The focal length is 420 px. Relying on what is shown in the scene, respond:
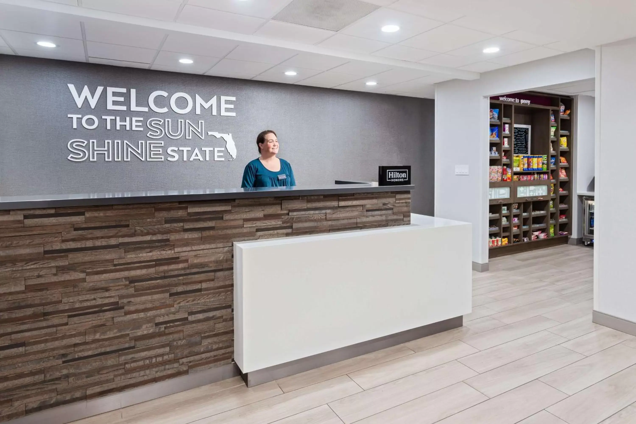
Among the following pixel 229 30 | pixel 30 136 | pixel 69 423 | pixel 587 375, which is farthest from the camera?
pixel 30 136

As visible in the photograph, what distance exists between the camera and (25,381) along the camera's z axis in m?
2.11

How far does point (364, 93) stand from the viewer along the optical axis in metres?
6.38

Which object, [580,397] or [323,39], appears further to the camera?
[323,39]

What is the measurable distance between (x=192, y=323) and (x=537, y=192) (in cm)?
596

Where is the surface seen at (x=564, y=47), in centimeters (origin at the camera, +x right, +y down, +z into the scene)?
(221, -148, 381)

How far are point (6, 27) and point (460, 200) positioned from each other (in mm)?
5003

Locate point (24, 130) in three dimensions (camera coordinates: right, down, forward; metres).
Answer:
(-2.90, -0.81, 4.18)

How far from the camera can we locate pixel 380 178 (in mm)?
3141

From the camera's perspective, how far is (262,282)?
247 cm

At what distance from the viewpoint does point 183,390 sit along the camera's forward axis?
98.1 inches

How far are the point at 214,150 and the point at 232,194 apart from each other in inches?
113

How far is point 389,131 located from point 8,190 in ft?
16.3

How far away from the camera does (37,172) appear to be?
4266 millimetres

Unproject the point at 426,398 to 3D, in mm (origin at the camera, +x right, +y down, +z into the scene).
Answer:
(624, 1079, 2453)

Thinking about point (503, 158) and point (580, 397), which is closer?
point (580, 397)

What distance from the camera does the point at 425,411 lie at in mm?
2324

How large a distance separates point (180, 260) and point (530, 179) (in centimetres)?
588

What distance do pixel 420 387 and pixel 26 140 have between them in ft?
14.0

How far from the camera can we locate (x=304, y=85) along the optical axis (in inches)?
227

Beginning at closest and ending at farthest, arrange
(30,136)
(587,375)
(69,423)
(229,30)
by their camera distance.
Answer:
(69,423) < (587,375) < (229,30) < (30,136)

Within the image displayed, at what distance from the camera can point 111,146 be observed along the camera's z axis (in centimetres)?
460

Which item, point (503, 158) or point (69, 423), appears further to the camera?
point (503, 158)
